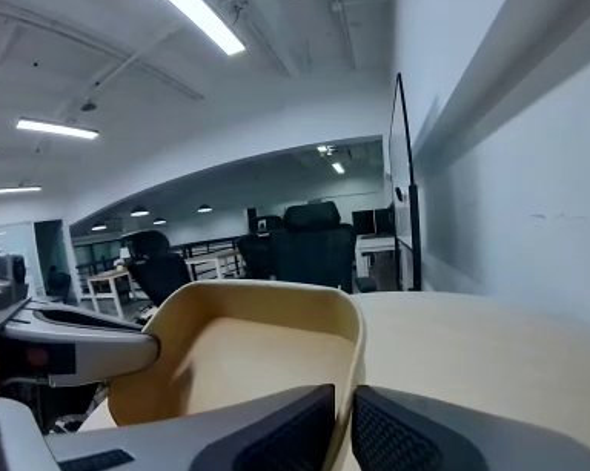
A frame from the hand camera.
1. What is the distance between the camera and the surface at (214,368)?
I'd say 0.15 metres.
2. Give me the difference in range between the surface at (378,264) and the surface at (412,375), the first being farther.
That's about 3.05 metres.
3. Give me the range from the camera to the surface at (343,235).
1.36 metres, roughly.
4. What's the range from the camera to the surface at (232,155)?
Estimated at 3.65 metres.
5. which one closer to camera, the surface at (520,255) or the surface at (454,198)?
The surface at (520,255) sits closer.
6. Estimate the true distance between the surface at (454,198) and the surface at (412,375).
About 1.33 metres.
